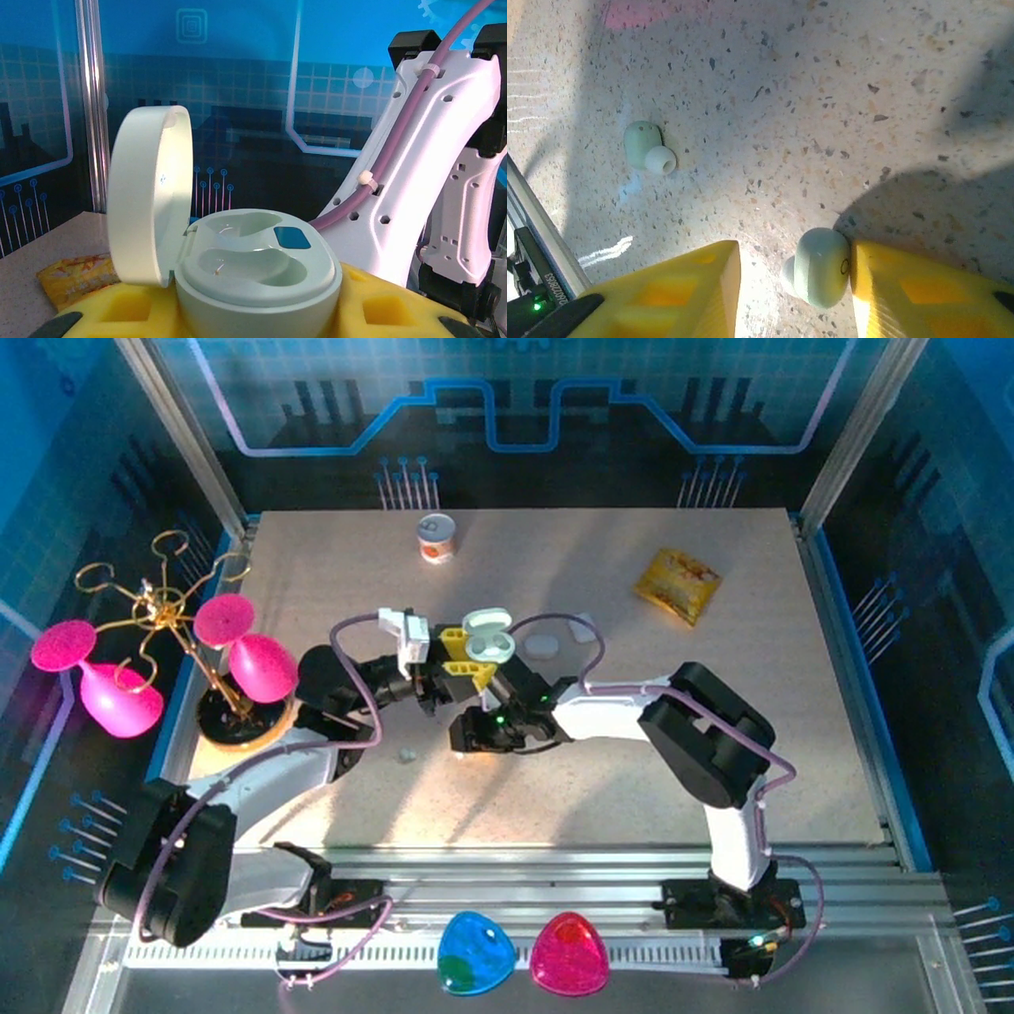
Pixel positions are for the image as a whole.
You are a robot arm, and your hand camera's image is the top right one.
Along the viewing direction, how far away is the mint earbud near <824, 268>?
8.9 cm

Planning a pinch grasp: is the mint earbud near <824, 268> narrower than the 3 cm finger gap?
Yes

